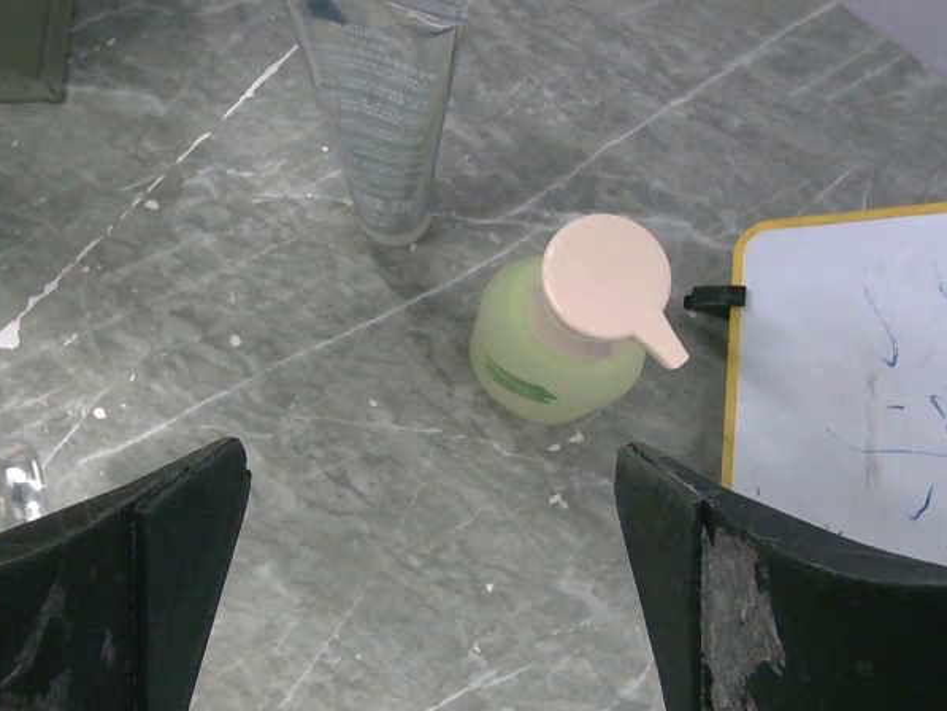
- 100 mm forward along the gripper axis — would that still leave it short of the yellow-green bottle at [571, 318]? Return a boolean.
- False
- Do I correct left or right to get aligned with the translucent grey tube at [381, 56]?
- Left.
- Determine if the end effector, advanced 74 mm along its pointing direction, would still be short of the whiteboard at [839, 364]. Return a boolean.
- True
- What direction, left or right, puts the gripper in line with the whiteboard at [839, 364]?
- Right.
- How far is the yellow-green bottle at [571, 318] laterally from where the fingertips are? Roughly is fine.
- 45 mm right.
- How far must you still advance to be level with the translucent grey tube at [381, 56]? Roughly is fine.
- 184 mm.
